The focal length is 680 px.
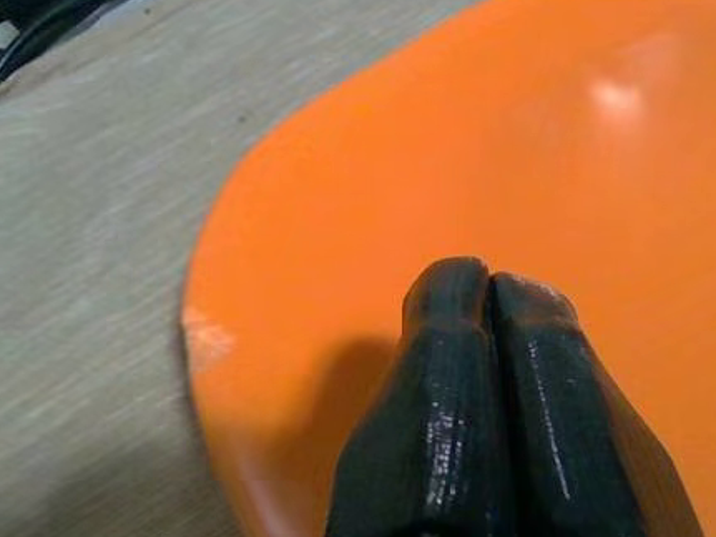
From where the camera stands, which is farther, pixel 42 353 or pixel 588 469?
pixel 42 353

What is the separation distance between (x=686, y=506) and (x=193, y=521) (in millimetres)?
108

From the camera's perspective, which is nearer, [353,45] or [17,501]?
[17,501]

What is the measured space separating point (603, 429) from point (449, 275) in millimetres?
37

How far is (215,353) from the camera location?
16.1cm

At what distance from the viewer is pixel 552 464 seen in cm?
6.0

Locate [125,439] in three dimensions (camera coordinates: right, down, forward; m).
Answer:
(-0.054, 0.040, 0.167)

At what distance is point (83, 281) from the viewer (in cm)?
21.8

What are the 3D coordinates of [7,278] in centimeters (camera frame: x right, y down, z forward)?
(-11.6, 0.3, 23.9)

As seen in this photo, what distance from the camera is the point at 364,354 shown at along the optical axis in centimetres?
13.7

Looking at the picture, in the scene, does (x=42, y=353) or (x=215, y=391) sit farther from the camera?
(x=42, y=353)

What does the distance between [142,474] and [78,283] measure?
0.083 metres

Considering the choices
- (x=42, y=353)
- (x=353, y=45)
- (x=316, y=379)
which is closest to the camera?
(x=316, y=379)

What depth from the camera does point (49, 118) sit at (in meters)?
0.304

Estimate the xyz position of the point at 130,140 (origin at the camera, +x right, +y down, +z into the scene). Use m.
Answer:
(-0.087, -0.050, 0.270)

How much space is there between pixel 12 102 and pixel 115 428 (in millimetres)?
213

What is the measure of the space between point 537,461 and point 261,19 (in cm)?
26.9

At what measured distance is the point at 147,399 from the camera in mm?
172

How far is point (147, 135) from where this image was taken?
10.50 inches

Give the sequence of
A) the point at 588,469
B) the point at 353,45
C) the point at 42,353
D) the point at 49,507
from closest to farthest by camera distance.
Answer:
the point at 588,469 → the point at 49,507 → the point at 42,353 → the point at 353,45

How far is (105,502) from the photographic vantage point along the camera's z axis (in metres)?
0.159

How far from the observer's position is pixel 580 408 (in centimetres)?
6.4
